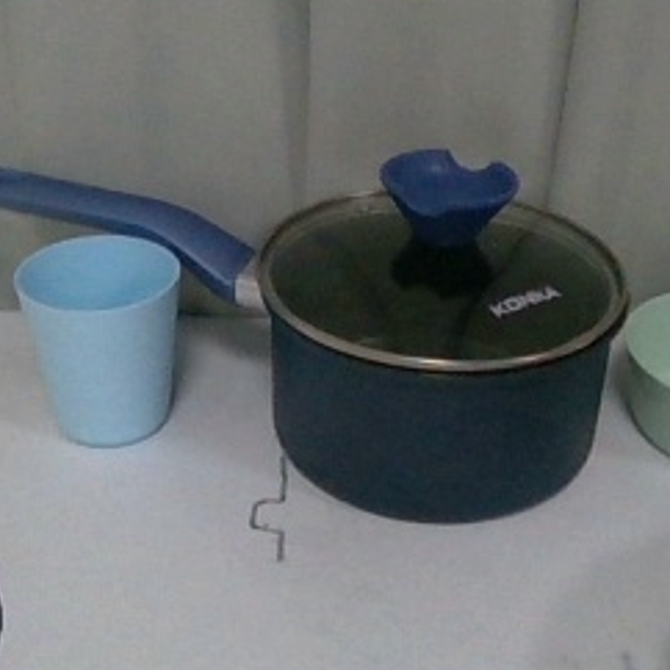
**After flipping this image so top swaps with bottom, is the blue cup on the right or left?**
left

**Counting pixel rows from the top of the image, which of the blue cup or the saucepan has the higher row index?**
the saucepan

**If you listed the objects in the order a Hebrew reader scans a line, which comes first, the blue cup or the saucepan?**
the saucepan

